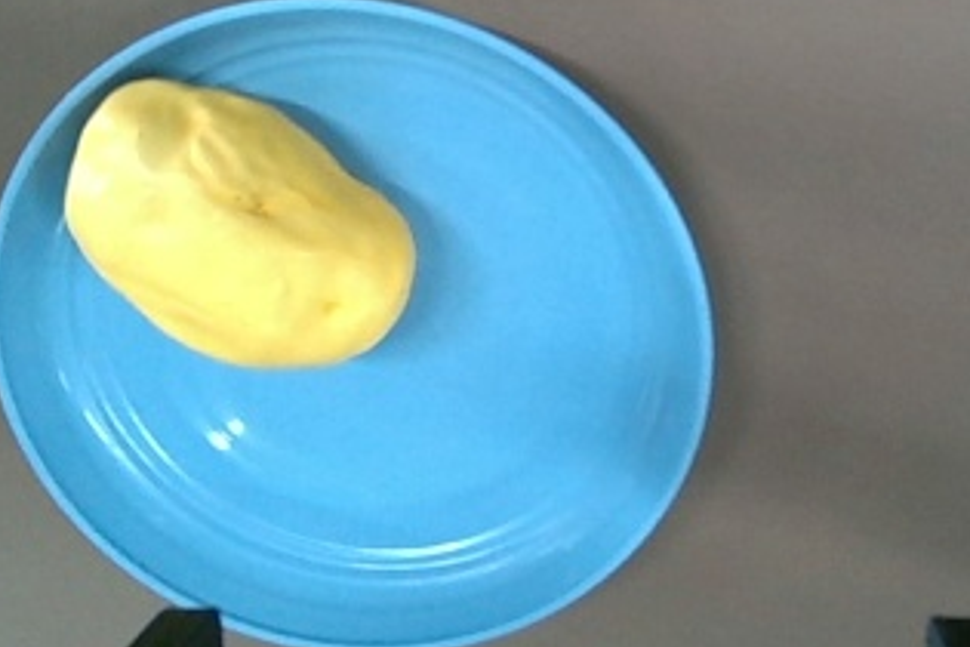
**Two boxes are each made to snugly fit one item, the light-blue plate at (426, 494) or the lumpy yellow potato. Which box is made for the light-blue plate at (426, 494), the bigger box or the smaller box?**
the bigger box

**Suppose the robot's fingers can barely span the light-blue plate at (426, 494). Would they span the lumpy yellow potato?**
yes

